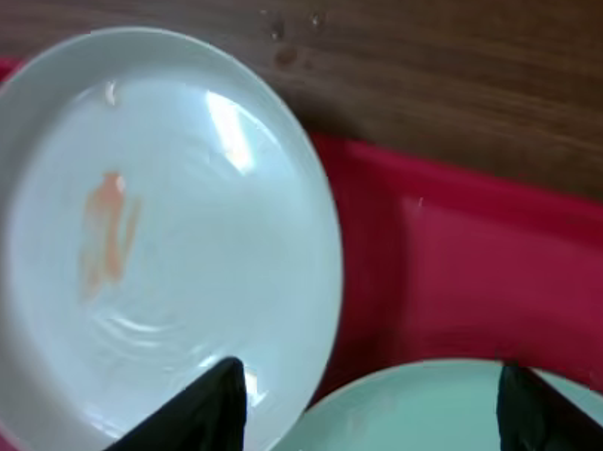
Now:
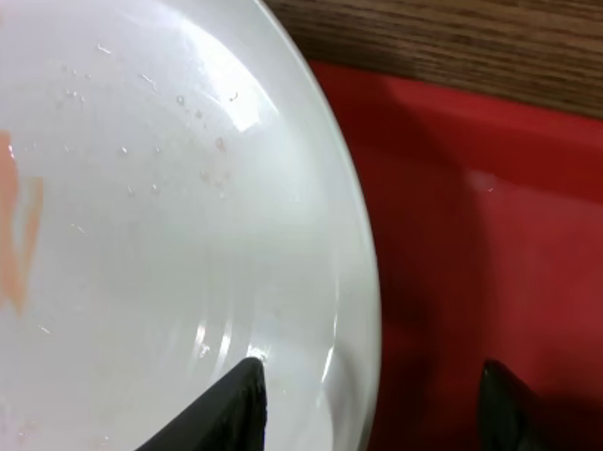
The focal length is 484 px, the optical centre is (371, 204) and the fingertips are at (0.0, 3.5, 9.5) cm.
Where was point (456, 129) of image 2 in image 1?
[391, 173]
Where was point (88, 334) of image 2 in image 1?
[165, 294]
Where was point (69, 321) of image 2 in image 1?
[152, 286]
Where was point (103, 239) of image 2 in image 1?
[179, 234]
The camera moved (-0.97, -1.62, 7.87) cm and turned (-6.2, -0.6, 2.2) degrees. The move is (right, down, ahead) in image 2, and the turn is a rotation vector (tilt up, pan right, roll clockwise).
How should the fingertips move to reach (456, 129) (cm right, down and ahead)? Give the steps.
Same point in image 1: (391, 173)
Lens distortion: small
With the camera's turn undone = (391, 173) rotated by (6.2, 0.6, -2.2) degrees = (394, 119)
Shift in x = 394 − 456 = -62 px
Pixels from centre = 394 − 371 = 23 px
Depth = (focal length × move right − pixels from centre × move ahead) / shift = (484 × (-0.97) − 23 × 7.87) / (-62) = (-469.48 − 181.01) / (-62) = -650.49 / (-62) = 10.5 cm
Right of the camera = (x − centre x) × depth / focal length = (456 − 371) × 10.5 / 484 = 1.8 cm
Down from the camera = (y − centre y) × depth / focal length = (129 − 204) × 10.5 / 484 = -1.6 cm
Offset = (right, down, depth) − fingertips = (1.8, -1.6, 10.5) − (0.0, 3.5, 9.5) = (1.8, -5.1, 1.0) cm
Between the fingers? no
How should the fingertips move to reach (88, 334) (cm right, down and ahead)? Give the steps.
Same point in image 1: (165, 294)
Lens distortion: small
With the camera's turn undone = (165, 294) rotated by (6.2, 0.6, -2.2) degrees = (177, 248)
Shift in x = 177 − 88 = 89 px
Pixels from centre = 177 − 371 = -194 px
Depth = (focal length × move right − pixels from centre × move ahead) / shift = (484 × (-0.97) − (-194) × 7.87) / 89 = (-469.48 − (-1526.78)) / 89 = 1057.3 / 89 = 11.9 cm
Right of the camera = (x − centre x) × depth / focal length = (88 − 371) × 11.9 / 484 = -7.0 cm
Down from the camera = (y − centre y) × depth / focal length = (334 − 204) × 11.9 / 484 = 3.2 cm
Offset = (right, down, depth) − fingertips = (-7.0, 3.2, 11.9) − (0.0, 3.5, 9.5) = (-7.0, -0.3, 2.4) cm
Between the fingers? no
